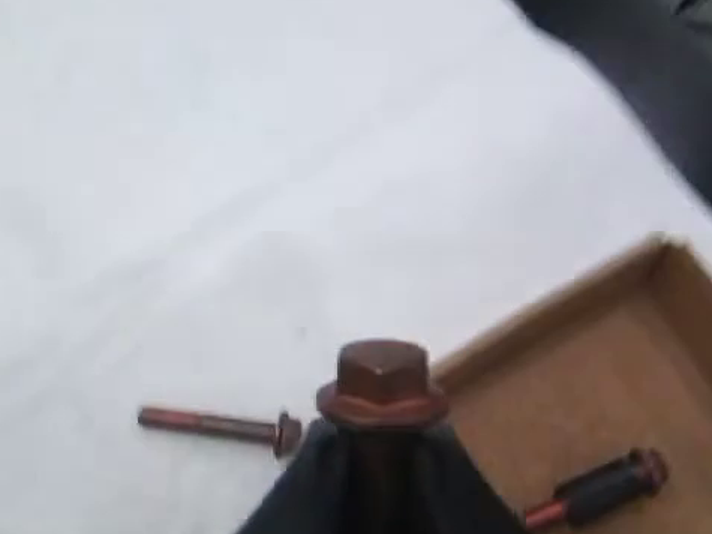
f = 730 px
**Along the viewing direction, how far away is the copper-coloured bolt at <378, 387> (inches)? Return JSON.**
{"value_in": 4.3}

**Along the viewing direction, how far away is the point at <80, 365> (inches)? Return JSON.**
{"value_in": 13.8}

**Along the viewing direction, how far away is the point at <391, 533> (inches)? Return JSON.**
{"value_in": 4.5}

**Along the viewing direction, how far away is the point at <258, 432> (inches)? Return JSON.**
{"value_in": 13.1}

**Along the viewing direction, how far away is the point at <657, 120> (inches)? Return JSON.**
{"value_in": 15.3}

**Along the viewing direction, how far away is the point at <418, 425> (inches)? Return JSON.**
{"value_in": 4.3}

